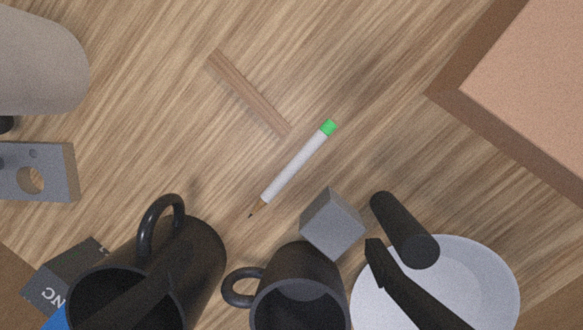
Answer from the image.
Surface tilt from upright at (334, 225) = 90°
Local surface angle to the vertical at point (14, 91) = 0°
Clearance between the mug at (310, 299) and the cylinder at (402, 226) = 5.2 cm
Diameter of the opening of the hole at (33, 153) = 0.9 cm
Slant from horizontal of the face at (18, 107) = 90°
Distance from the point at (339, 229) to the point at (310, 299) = 9.9 cm
